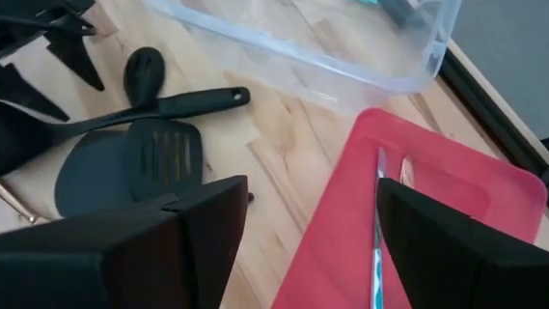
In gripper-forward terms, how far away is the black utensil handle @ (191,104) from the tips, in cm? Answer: 26.0 cm
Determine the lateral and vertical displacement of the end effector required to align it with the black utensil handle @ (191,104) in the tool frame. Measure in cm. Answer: Left: 11.8 cm / down: 3.7 cm
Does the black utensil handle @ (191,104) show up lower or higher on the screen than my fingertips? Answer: Higher
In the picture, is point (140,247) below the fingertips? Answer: Yes
